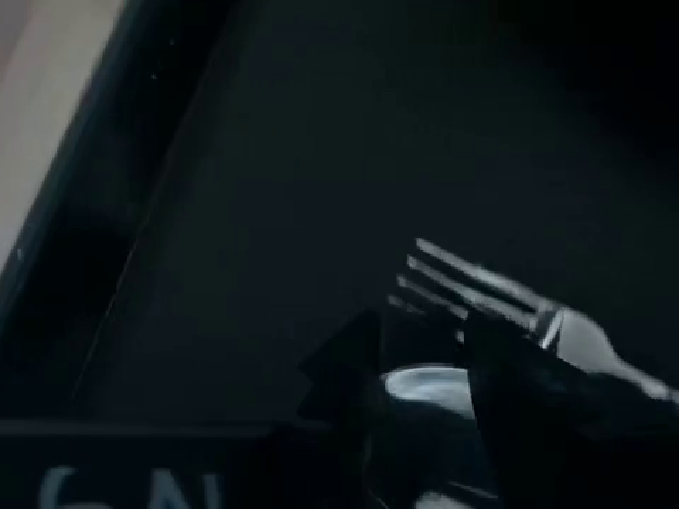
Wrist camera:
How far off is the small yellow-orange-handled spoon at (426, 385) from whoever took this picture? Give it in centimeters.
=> Roughly 11.4 cm.
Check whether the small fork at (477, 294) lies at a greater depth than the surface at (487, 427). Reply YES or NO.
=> YES.
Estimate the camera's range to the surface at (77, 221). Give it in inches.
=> Roughly 5.8 in.
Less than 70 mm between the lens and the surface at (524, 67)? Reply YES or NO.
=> NO.
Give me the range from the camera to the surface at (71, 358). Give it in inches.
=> Roughly 5.8 in.
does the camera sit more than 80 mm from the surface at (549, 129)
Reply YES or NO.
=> YES.
